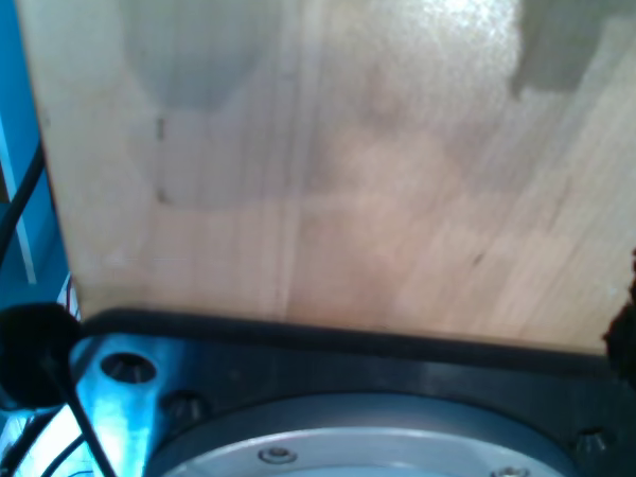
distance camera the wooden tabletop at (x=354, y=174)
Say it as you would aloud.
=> eleven centimetres
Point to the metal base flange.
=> (x=354, y=449)
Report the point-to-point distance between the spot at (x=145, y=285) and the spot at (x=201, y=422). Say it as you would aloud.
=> four centimetres
